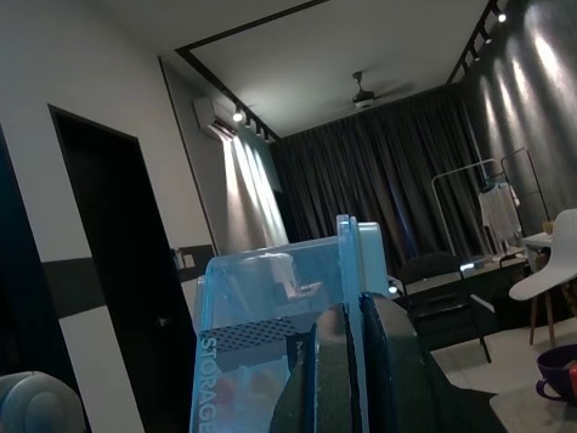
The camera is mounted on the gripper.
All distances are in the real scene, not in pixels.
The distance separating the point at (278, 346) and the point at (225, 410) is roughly 23 millimeters.
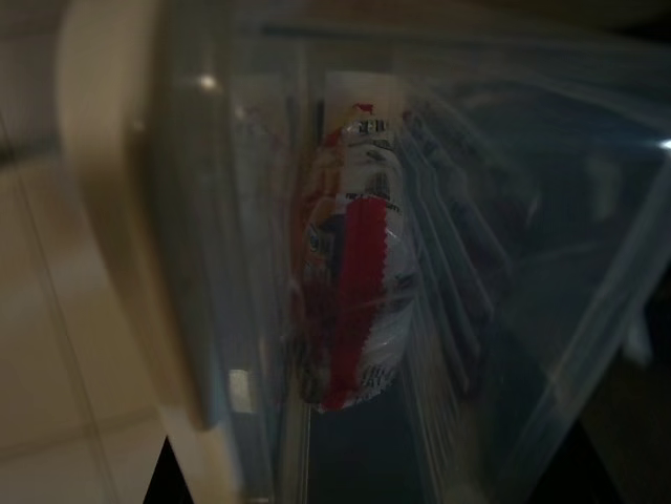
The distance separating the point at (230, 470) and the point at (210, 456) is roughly 11 millimeters.
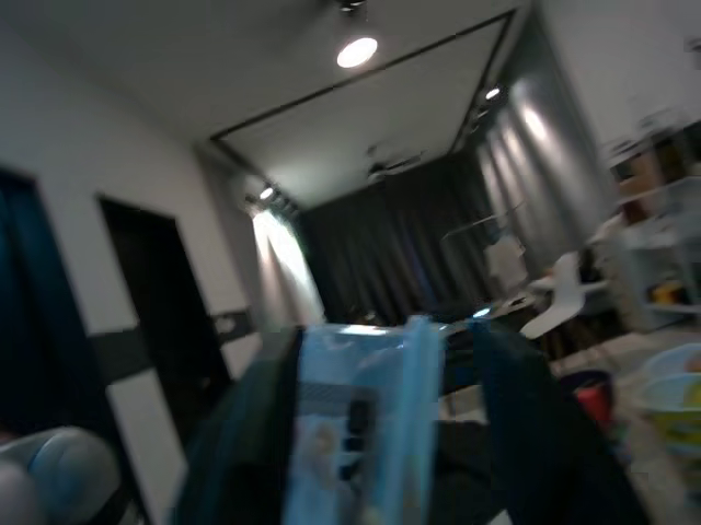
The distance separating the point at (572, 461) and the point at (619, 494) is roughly 8 millimeters.
